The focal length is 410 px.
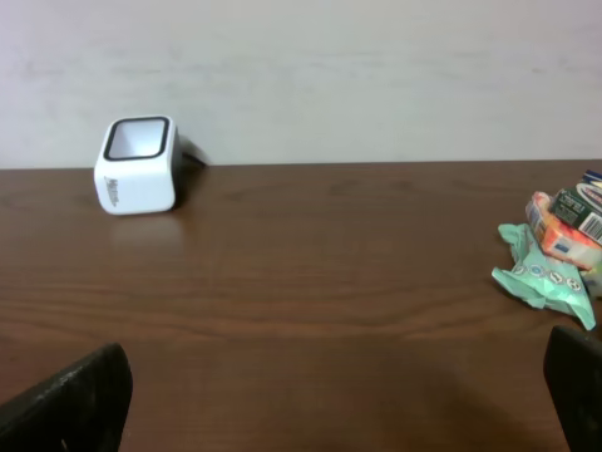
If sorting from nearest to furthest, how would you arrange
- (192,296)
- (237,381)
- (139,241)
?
(237,381)
(192,296)
(139,241)

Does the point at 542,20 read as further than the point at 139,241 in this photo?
Yes

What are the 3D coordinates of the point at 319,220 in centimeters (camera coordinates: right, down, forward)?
(2.2, -0.7, 47.9)

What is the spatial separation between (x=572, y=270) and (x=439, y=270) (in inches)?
4.42

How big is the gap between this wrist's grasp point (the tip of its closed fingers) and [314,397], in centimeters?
20.1

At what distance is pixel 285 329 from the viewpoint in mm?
334

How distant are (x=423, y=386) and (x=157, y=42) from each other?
518 mm

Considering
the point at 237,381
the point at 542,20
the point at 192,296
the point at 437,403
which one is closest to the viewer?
the point at 437,403

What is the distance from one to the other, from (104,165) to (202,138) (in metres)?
0.167

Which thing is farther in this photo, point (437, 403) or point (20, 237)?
point (20, 237)

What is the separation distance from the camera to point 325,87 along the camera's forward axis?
1.841 feet

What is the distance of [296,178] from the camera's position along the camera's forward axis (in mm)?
578

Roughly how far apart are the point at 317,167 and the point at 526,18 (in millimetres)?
339

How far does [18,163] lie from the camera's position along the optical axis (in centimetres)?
64.7

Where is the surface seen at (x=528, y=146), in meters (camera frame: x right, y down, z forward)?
(0.344, -0.120, 0.590)

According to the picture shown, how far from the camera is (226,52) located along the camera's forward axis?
54.4 cm

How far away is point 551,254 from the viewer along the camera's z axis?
0.340m

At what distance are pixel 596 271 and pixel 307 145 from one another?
0.402m

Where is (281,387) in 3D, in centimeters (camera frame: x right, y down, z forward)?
(-1.3, 11.3, 28.7)

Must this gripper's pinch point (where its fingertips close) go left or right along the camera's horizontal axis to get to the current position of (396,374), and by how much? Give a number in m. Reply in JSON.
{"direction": "right", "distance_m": 0.063}

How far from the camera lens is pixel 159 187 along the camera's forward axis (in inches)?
19.04

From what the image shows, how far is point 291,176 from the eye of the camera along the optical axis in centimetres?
58.7

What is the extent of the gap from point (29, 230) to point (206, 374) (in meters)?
0.328

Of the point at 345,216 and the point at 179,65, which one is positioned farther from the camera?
the point at 179,65

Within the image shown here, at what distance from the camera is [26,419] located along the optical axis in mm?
68

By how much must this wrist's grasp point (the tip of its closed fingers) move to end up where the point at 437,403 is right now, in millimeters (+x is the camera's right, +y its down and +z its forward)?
(86, 85, 172)

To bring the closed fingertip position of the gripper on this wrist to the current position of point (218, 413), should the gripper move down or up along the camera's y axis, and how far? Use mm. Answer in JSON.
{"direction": "down", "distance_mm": 90}
